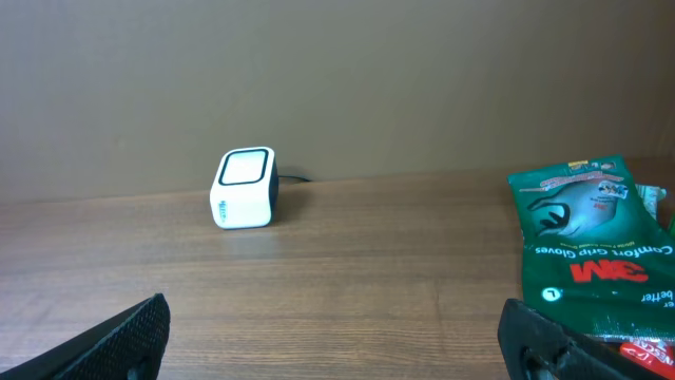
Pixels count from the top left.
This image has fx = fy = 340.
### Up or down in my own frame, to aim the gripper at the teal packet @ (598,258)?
down

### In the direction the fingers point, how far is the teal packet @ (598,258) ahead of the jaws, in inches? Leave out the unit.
8.4

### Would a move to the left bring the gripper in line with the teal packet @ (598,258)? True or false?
false

